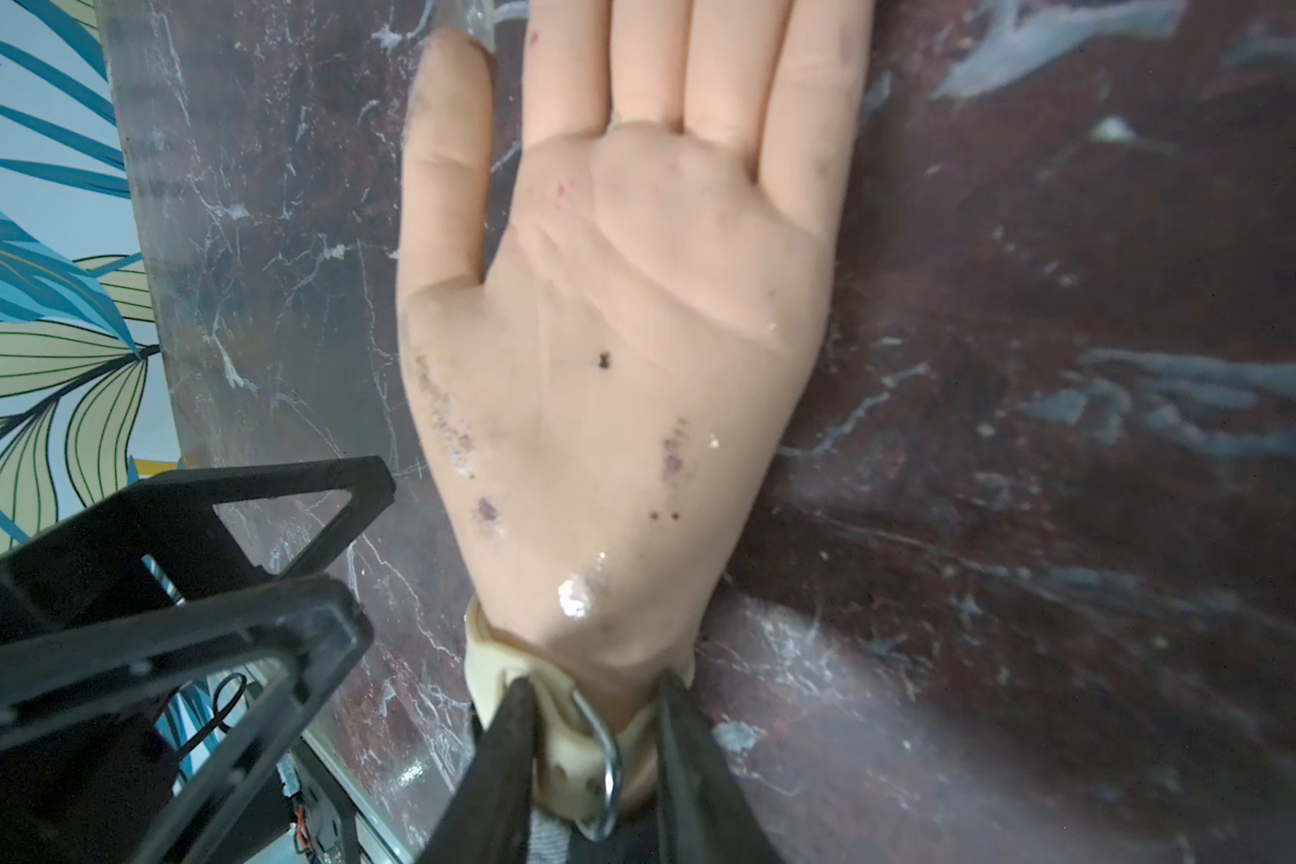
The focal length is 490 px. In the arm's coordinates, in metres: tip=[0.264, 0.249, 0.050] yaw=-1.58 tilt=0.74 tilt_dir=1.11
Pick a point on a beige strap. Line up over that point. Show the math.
Beige strap: at (515, 664)
Spot straight below the gripper: (596, 701)
Gap right in the picture ≈ -0.010 m
Gap up in the picture ≈ 0.009 m
Picture right, in the arm's axes = (cos(yaw), sin(yaw)) = (cos(-1.58), sin(-1.58)) = (-0.009, -1.000)
Picture up, in the arm's axes = (-sin(yaw), cos(yaw)) = (1.000, -0.009)
Move = gap right * picture right + gap up * picture up = -0.010 * (-0.009, -1.000) + 0.009 * (1.000, -0.009) = (0.009, 0.010) m
Goal = tip + move = (0.264, 0.249) + (0.009, 0.010) = (0.273, 0.259) m
Length of the move = sqrt(0.009^2 + 0.010^2) = 0.013 m
Lined up to begin with (within 0.02 m)? 0.013 < 0.02, so yes
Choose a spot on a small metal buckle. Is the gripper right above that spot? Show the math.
Small metal buckle: at (597, 829)
Spot straight below the gripper: (596, 701)
Gap right in the picture ≈ 0.010 m
Gap up in the picture ≈ -0.011 m
Picture right, in the arm's axes = (cos(yaw), sin(yaw)) = (cos(-1.58), sin(-1.58)) = (-0.009, -1.000)
Picture up, in the arm's axes = (-sin(yaw), cos(yaw)) = (1.000, -0.009)
Move = gap right * picture right + gap up * picture up = 0.010 * (-0.009, -1.000) + (-0.011) * (1.000, -0.009) = (-0.011, -0.010) m
Goal = tip + move = (0.264, 0.249) + (-0.011, -0.010) = (0.253, 0.239) m
Length of the move = sqrt((-0.011)^2 + (-0.010)^2) = 0.015 m
Lined up (within 0.02 m)? 0.015 < 0.02, so yes
